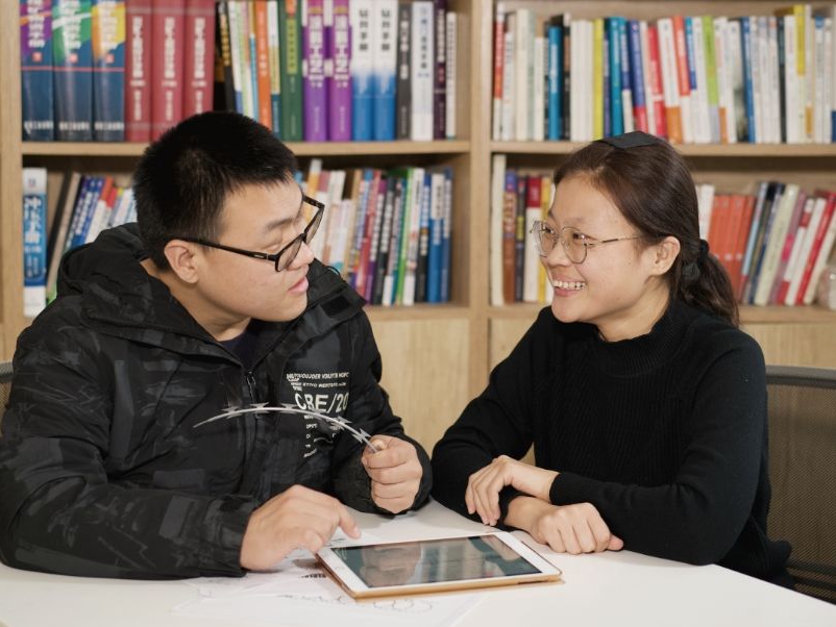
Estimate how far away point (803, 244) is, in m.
3.357
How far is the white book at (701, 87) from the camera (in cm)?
327.1
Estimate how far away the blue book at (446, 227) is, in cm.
325.8
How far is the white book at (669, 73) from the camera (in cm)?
325.4
